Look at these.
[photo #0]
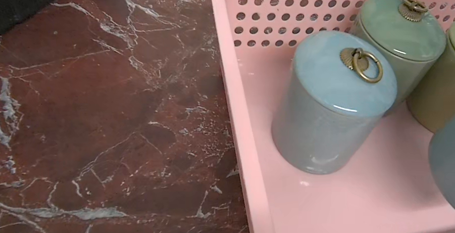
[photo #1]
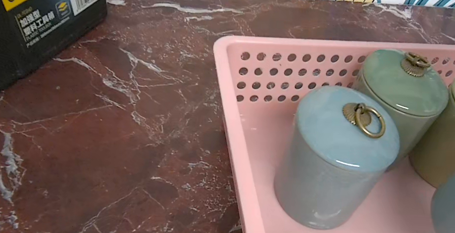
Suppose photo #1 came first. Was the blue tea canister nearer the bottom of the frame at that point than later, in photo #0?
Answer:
yes
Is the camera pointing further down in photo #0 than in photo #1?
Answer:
yes
